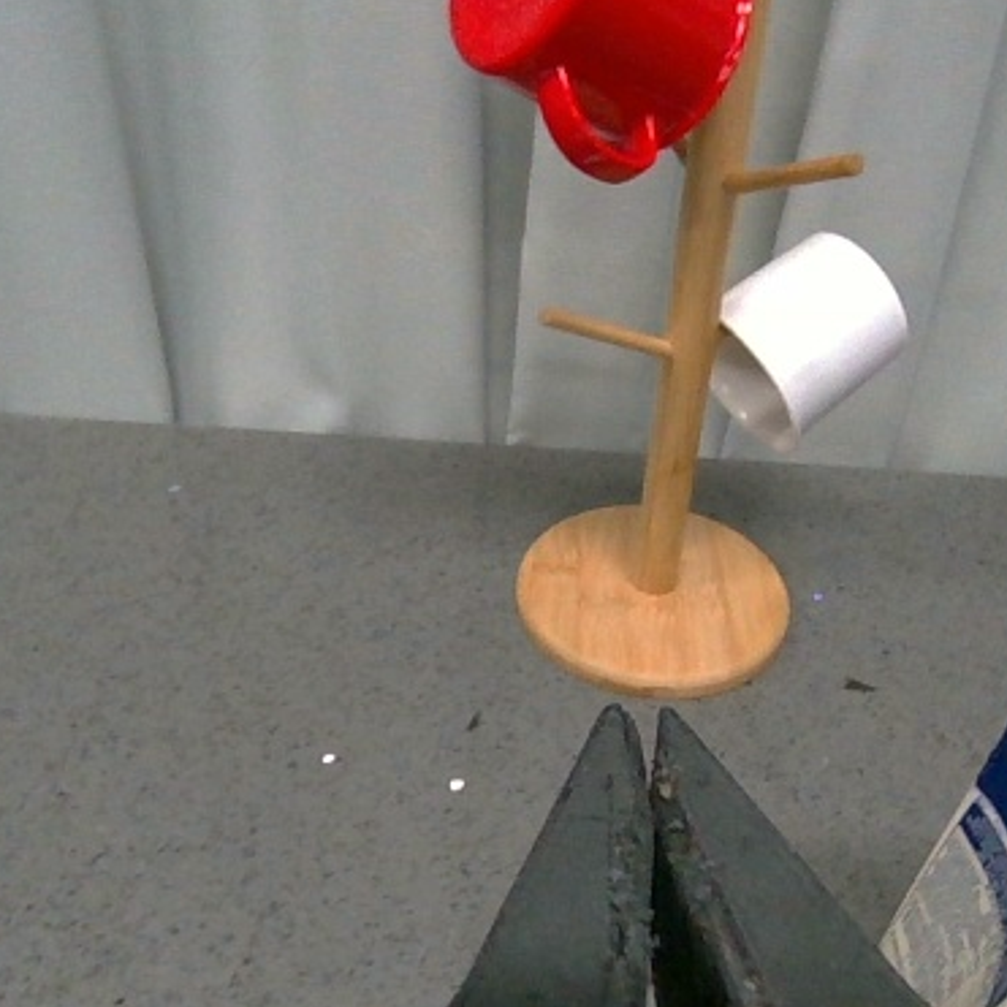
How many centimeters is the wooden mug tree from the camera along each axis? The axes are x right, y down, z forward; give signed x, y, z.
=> (5.6, 2.3, 51.2)
